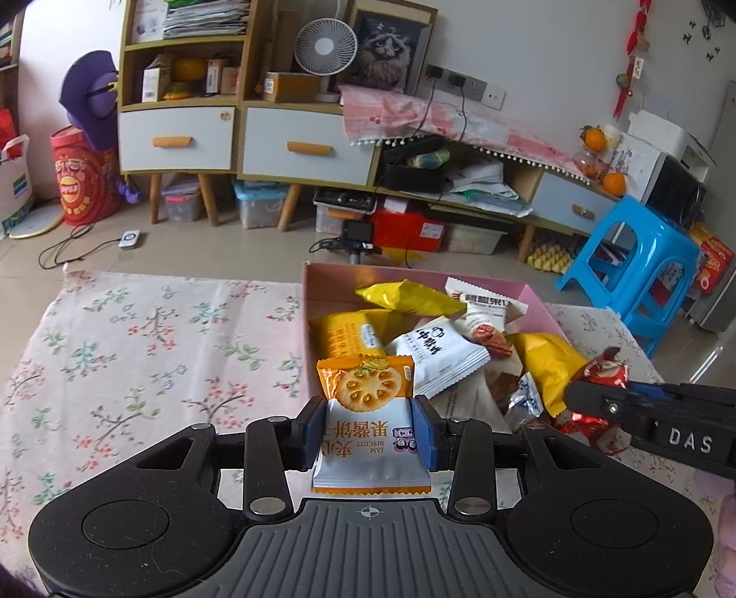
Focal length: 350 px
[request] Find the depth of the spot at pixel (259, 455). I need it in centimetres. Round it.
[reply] about 8 centimetres
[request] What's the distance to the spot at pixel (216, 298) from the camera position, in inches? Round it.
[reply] about 13 inches
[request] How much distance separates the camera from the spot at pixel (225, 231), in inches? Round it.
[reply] about 40 inches
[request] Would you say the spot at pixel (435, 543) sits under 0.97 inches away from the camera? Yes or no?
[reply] no
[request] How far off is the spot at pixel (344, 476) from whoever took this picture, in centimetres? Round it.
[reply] about 12 centimetres
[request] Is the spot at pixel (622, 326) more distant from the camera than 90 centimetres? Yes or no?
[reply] no
